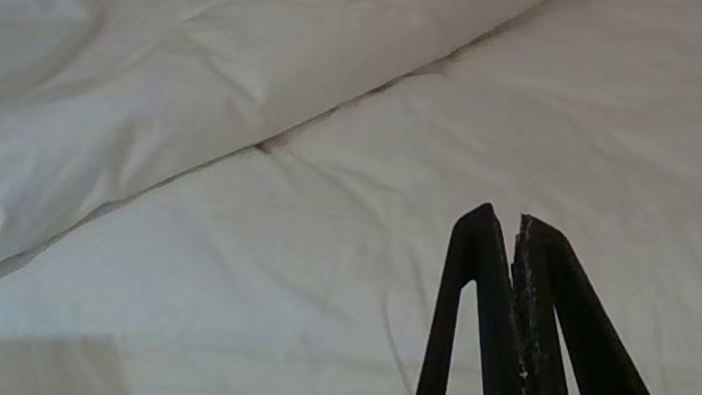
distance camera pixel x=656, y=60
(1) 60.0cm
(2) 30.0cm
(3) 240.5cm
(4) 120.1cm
(1) 60.0cm
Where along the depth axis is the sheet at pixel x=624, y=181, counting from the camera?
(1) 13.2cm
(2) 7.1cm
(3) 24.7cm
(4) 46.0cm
(4) 46.0cm
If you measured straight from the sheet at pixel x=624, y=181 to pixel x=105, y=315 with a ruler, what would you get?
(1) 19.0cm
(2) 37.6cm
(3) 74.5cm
(2) 37.6cm
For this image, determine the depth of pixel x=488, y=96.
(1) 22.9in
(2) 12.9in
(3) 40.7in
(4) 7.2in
(1) 22.9in
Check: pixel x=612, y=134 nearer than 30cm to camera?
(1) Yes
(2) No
(2) No
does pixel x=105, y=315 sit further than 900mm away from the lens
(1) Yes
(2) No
(2) No
